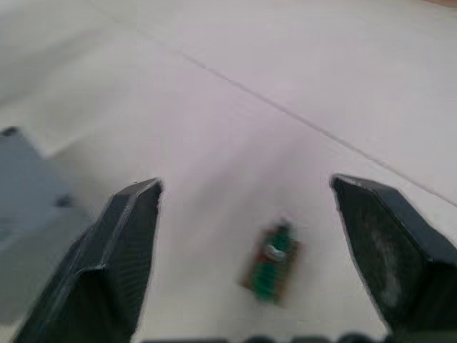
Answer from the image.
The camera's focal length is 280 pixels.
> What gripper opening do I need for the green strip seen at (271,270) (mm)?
21 millimeters
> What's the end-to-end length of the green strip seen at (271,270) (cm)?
4.6 centimeters
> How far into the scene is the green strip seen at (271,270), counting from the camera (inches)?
6.0 inches
